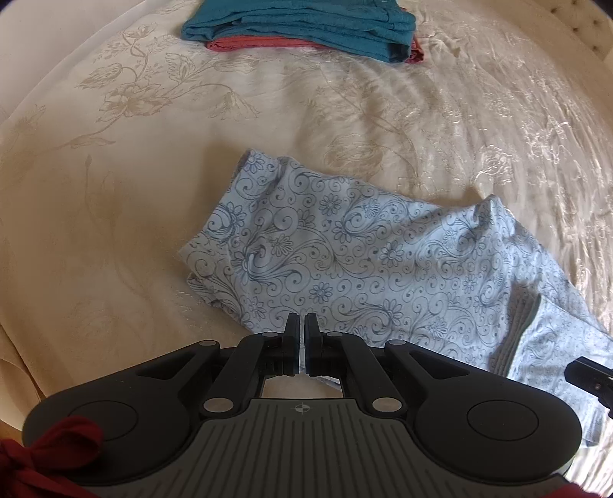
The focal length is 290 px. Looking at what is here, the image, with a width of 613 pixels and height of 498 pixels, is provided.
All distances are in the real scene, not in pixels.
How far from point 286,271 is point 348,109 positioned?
18.6cm

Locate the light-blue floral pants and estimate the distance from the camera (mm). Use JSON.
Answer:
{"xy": [367, 267], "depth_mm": 213}

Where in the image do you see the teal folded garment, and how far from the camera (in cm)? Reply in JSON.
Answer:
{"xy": [306, 26], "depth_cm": 27.9}

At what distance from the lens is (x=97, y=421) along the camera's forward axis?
0.04 metres

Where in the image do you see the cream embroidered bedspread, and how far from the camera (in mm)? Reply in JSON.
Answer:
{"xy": [115, 191], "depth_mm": 204}

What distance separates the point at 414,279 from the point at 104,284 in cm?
24.3

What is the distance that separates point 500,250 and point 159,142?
0.33 m

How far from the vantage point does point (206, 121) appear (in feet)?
0.79

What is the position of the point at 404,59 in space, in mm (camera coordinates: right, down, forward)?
(141, -272, 306)

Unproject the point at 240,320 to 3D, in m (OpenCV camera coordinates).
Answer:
(-0.040, 0.042, 0.184)

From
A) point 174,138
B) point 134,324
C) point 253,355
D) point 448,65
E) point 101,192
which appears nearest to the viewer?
point 253,355

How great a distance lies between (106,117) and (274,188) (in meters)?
0.21

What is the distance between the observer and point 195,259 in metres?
0.19

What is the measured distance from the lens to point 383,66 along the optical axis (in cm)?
30.7

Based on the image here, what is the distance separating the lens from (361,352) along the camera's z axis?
8.8cm

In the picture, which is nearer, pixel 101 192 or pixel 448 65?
pixel 101 192

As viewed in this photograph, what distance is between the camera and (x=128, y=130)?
22.6 centimetres

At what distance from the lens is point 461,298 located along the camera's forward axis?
214 mm

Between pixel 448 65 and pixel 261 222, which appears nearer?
pixel 261 222

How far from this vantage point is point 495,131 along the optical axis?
27.5cm
